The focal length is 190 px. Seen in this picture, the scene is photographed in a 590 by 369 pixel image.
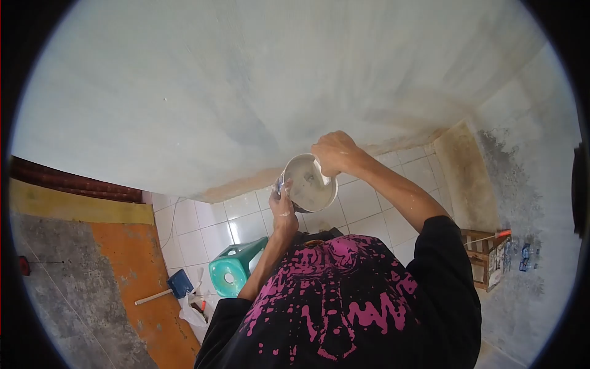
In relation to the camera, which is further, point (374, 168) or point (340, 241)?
point (340, 241)

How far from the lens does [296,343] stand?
0.165m

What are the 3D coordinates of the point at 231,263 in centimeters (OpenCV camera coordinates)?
(-35.6, 38.8, 91.7)

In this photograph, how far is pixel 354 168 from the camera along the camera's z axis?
0.307 meters

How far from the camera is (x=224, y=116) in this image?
0.478 meters

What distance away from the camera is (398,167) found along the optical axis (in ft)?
4.577

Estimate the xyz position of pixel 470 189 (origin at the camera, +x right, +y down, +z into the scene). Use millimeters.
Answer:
(1354, -12, 1025)

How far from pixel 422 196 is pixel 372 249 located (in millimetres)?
148

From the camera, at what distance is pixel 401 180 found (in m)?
0.301

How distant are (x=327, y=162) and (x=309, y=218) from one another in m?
1.087

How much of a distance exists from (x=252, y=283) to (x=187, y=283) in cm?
142.5

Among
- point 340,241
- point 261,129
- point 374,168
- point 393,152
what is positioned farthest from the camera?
point 393,152

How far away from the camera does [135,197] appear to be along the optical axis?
4.343 ft

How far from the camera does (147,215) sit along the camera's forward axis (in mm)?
1332

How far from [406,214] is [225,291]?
3.319ft

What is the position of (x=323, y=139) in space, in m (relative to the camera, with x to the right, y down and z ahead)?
(0.050, -0.101, 0.369)

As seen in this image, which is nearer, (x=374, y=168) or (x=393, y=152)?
(x=374, y=168)

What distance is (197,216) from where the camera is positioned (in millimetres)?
1418

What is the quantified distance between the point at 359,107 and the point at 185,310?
179.1 cm

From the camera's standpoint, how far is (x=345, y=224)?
4.361 feet

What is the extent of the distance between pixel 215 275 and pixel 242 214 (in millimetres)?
595

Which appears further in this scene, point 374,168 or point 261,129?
point 261,129

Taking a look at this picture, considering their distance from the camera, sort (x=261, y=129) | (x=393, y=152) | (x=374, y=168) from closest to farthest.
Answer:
(x=374, y=168), (x=261, y=129), (x=393, y=152)
